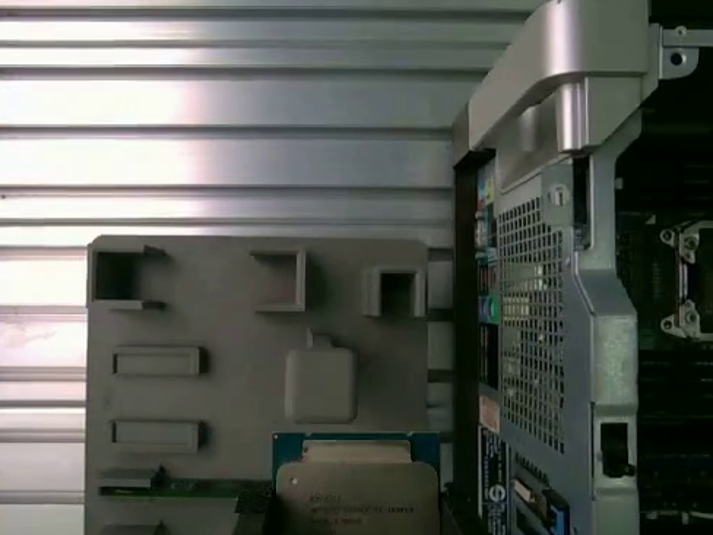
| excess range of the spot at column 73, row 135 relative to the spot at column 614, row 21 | 6 inches |
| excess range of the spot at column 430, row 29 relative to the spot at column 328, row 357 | 6 inches |
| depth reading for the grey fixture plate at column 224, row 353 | 14 inches |
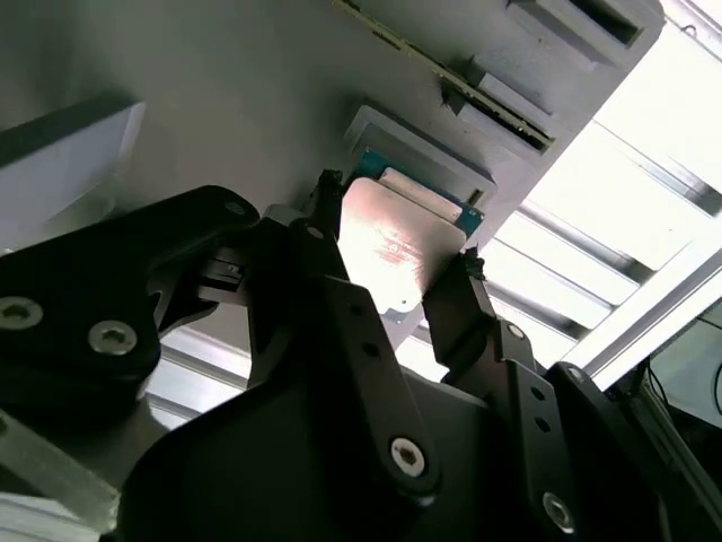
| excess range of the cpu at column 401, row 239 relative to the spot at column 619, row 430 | 2 inches |
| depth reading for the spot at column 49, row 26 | 6 inches |
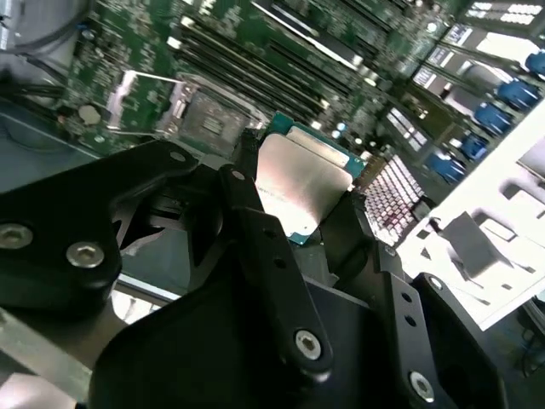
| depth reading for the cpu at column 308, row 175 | 6 inches |
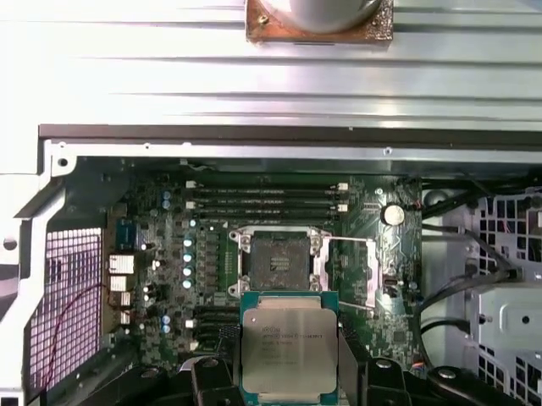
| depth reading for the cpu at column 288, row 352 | 6 inches |
